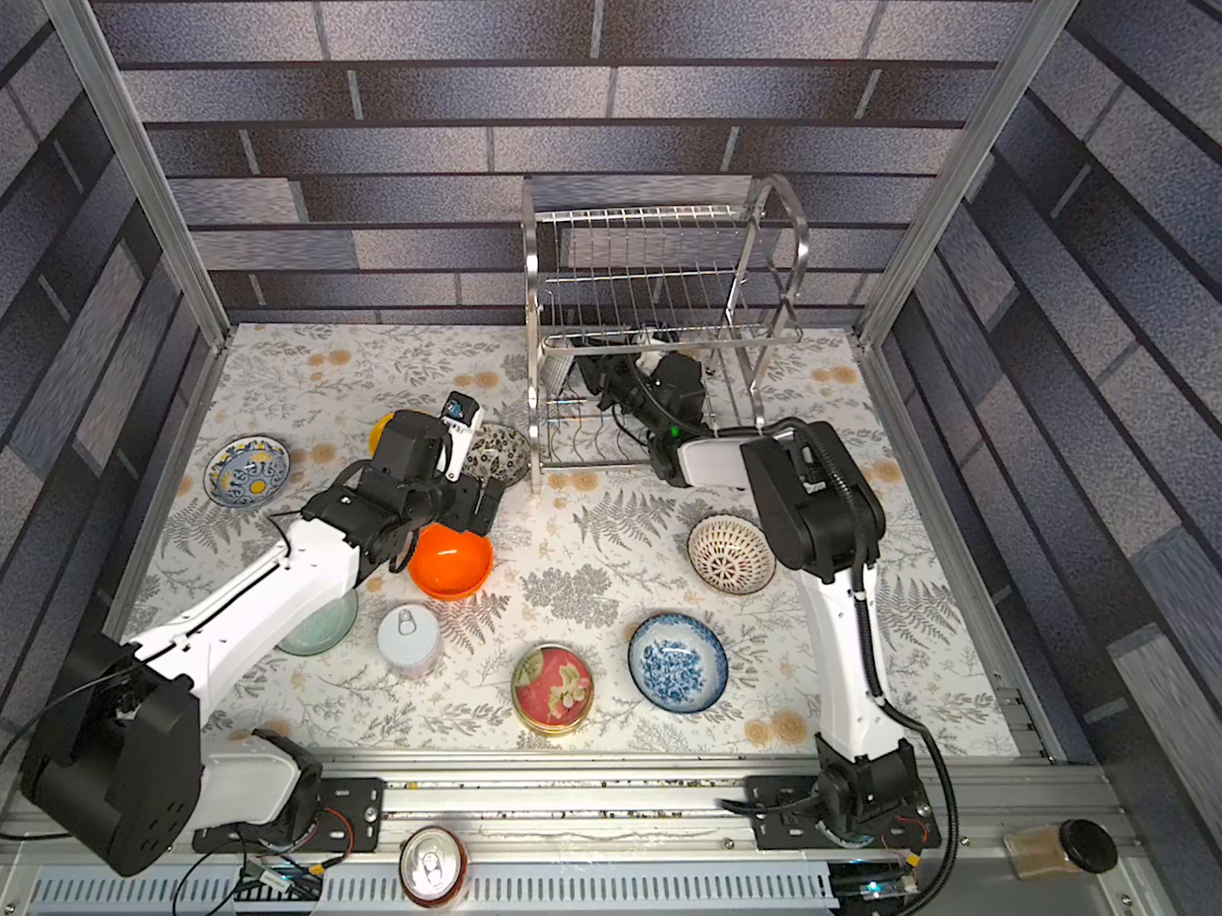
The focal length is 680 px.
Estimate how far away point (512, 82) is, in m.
0.937
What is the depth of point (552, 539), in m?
0.975
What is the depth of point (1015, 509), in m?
0.916
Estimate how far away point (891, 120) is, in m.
0.975
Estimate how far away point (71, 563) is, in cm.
86.5
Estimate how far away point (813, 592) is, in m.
0.634
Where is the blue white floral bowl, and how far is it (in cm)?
(678, 662), 85.3 cm
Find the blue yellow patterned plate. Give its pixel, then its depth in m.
(248, 469), 1.036 m
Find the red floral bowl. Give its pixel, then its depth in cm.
(552, 686), 81.3 cm
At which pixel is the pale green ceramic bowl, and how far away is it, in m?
(323, 630), 0.878 m
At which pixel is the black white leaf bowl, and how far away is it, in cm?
(501, 451), 104.4 cm
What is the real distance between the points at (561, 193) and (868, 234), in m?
0.517
